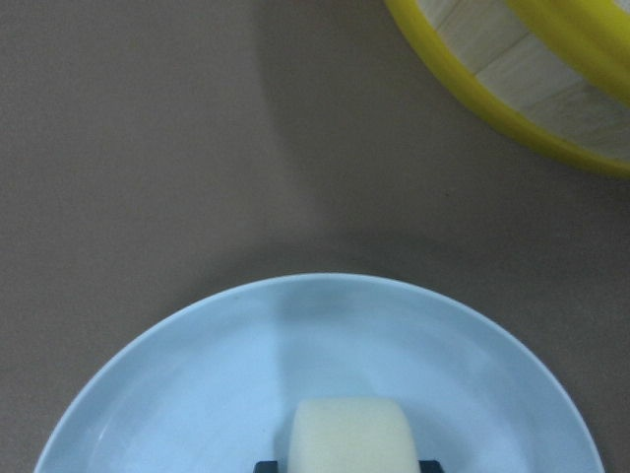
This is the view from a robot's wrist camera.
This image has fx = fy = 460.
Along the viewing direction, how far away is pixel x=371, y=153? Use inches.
Approx. 6.3in
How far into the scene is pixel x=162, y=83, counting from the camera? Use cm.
Approx. 15.3cm
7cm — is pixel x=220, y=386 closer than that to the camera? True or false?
False
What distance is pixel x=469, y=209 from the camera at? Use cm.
Approx. 16.2cm
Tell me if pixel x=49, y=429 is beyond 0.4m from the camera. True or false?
False
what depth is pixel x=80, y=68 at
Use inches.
Approx. 5.9in
